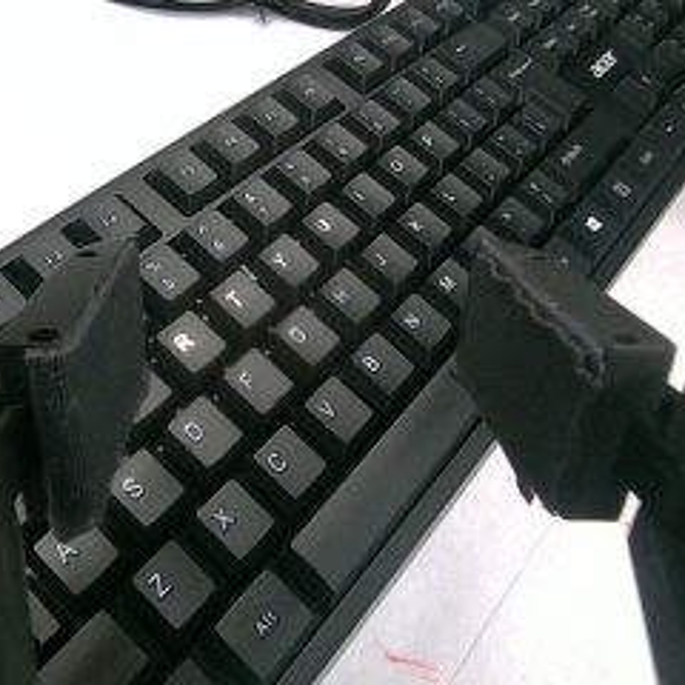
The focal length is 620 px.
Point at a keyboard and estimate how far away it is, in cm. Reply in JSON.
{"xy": [512, 118], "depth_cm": 22.2}
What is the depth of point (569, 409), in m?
0.082
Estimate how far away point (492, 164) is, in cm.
20.7
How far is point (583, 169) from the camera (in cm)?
21.5
